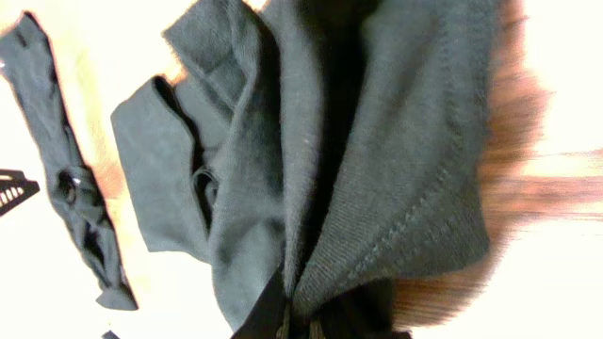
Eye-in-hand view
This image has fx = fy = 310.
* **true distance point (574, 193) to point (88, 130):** 23.9 inches
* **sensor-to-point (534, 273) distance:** 5.6 inches
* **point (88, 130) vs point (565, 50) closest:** point (565, 50)
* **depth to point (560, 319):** 5.5 inches
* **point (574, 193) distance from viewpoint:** 4.9 inches
